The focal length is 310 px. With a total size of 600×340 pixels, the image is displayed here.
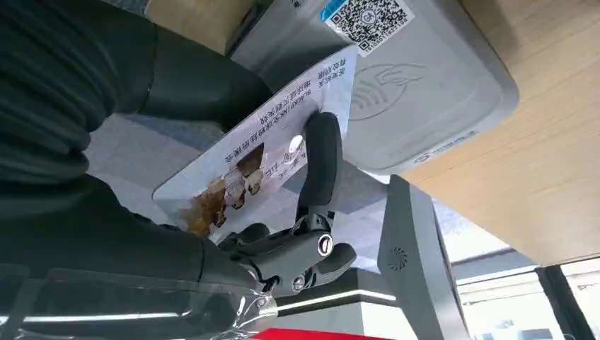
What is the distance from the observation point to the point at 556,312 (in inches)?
107.23

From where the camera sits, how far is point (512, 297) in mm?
3013

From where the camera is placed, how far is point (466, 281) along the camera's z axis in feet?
9.461

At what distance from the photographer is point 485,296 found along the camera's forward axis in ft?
10.039

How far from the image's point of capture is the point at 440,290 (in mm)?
1161

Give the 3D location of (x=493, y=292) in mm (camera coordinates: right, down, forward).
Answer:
(1901, 1176, 2986)

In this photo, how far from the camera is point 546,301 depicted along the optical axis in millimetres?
2848

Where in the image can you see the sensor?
[417, 85]

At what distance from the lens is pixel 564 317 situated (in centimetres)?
264.7

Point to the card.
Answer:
(255, 153)

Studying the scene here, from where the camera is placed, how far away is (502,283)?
2904 millimetres
